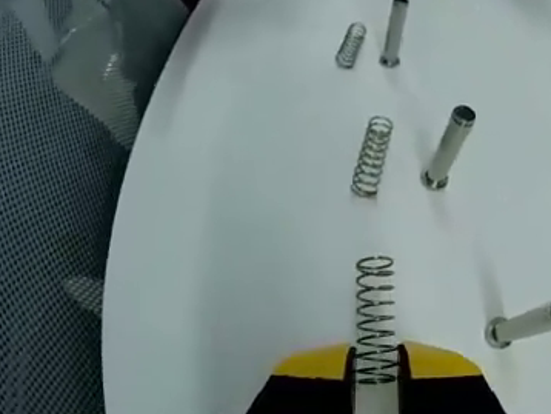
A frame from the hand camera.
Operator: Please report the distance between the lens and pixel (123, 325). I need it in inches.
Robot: 6.3 in.
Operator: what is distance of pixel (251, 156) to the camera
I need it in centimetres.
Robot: 20.2 cm.
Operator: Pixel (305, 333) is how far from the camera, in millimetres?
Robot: 147 mm.
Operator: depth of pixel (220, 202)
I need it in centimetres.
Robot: 18.8 cm.
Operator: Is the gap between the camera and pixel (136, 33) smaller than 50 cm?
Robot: Yes.
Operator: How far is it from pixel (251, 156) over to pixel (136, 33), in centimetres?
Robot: 18.9 cm.
